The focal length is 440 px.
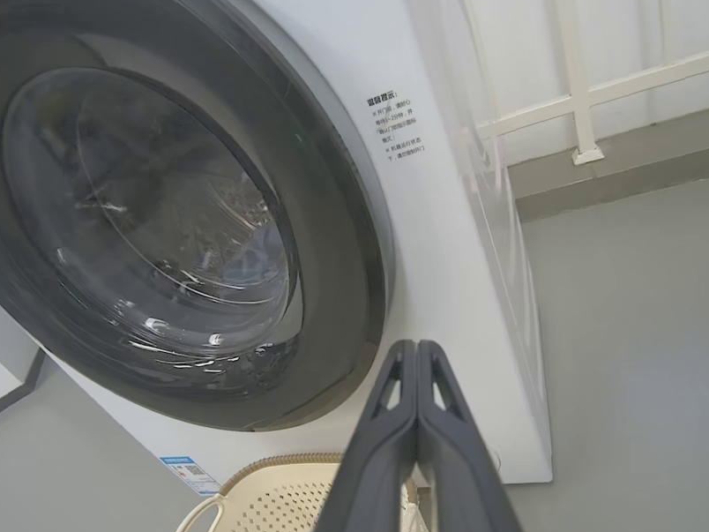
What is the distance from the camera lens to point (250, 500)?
55.2cm

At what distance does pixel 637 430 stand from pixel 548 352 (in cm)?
19.0

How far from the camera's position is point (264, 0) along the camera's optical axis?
285mm

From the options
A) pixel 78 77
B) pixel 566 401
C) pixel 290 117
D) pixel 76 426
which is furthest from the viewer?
pixel 76 426

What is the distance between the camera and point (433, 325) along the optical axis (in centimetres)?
38.2

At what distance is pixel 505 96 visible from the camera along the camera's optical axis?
1011 millimetres

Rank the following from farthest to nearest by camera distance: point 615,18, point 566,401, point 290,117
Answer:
point 615,18, point 566,401, point 290,117

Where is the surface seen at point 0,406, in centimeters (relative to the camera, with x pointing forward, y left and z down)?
(147.0, 114.0, 45.5)

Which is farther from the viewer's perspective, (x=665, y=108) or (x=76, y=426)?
(x=76, y=426)

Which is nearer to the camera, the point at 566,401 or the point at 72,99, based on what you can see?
the point at 72,99

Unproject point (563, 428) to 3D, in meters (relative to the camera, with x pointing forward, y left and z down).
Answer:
(0.529, -0.274, 0.213)

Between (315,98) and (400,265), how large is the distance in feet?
0.482

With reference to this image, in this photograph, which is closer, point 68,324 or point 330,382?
point 330,382

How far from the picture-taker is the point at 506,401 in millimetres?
405

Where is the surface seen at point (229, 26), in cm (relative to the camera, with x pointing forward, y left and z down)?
(26.4, 7.2, -14.0)

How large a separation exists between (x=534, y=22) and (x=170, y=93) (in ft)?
2.939

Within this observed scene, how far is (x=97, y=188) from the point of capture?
1.620ft

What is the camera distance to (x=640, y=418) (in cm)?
49.0

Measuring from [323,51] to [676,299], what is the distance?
65.9 cm

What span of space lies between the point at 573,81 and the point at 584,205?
0.275 metres

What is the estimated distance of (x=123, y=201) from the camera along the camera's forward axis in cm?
50.1

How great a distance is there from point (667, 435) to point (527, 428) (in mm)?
197

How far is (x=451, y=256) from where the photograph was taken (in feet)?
1.120
